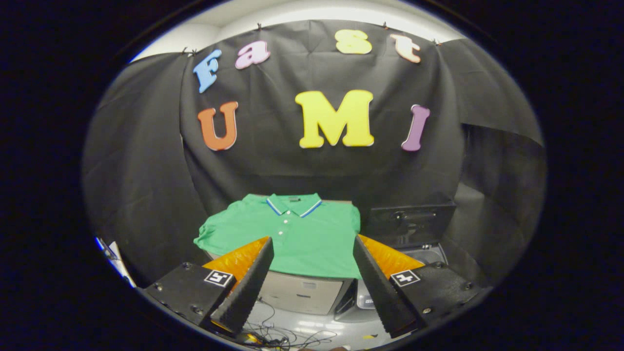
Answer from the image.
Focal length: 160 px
Between the point at x=236, y=170 and the blue-and-white trimmed collar at x=306, y=207, the distance is 72.8 cm.
The distance between the lens and the point at x=274, y=184 is 98.6 cm.
Depth-wise, the point at x=322, y=69 exceeds the blue-and-white trimmed collar at x=306, y=207 by 20.5 cm.
Along the camera's viewing axis, the point at x=314, y=79 is 69.1 cm out.
